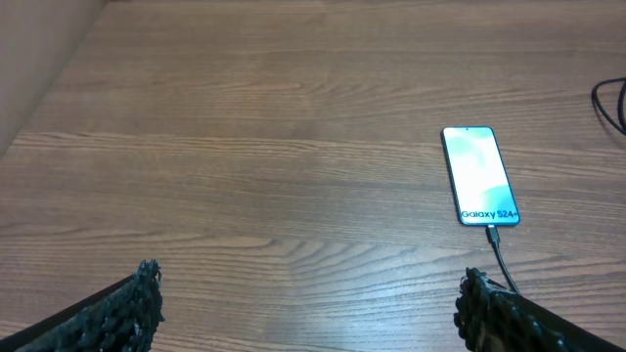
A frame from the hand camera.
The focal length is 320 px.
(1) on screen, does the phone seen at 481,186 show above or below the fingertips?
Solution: In the photo, the phone seen at 481,186 is above the fingertips.
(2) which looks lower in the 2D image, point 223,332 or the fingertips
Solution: In the 2D image, point 223,332 appears lower than the fingertips.
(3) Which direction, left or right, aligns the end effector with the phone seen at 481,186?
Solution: Looks like right.
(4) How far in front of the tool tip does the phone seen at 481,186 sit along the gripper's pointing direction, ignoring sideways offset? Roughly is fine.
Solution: 12in.
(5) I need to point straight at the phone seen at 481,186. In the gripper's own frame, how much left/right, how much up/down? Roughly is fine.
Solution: You'd move 9in right and 5in down.
